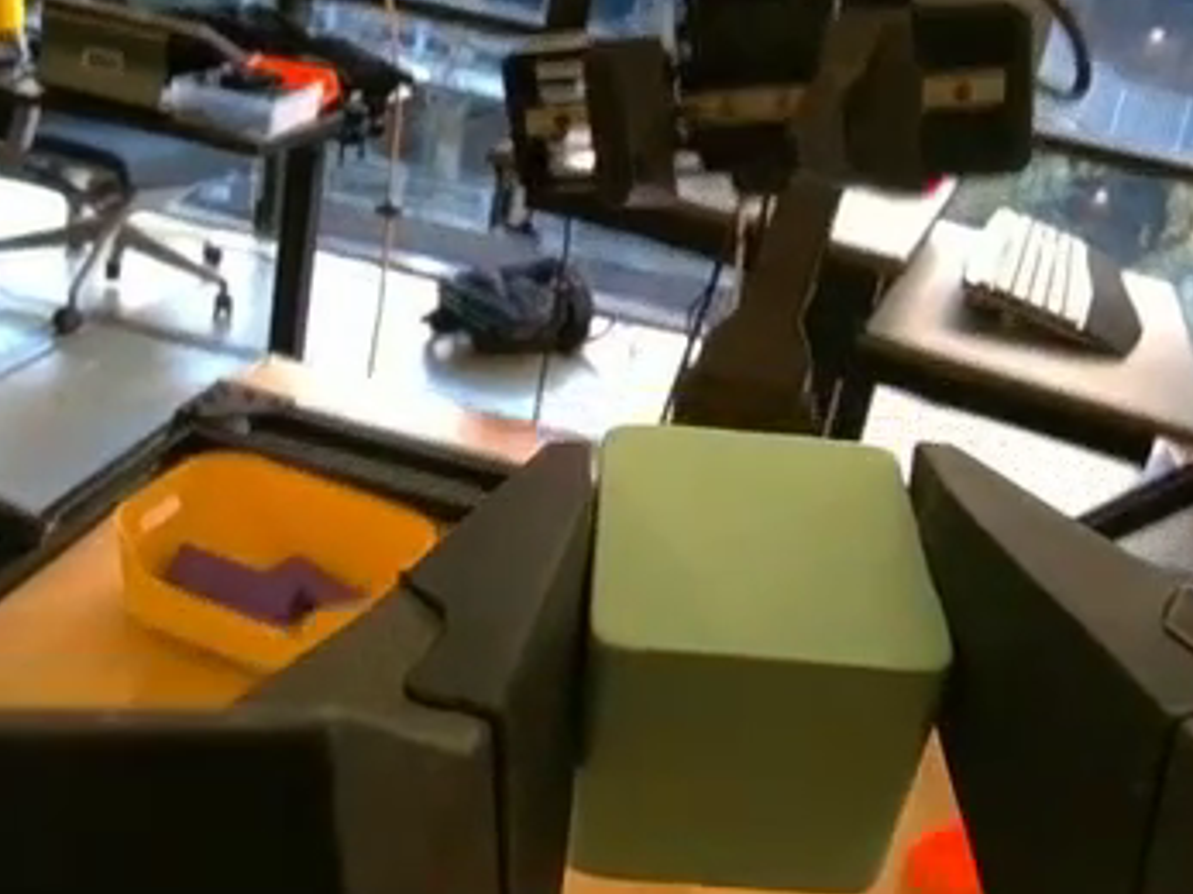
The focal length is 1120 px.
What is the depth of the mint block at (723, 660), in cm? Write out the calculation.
Real size: about 2.8 cm
Opposite edges: (589, 651), (942, 675)
Apparent size = sqrt((942 - 589)^2 + (675 - 651)^2) = 354 px
Distance = focal length * real size / apparent size = 1120 * 2.8 / 354 = 8.9 cm
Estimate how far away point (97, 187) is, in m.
3.083
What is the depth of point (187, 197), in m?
3.608
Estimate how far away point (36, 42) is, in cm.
206.0
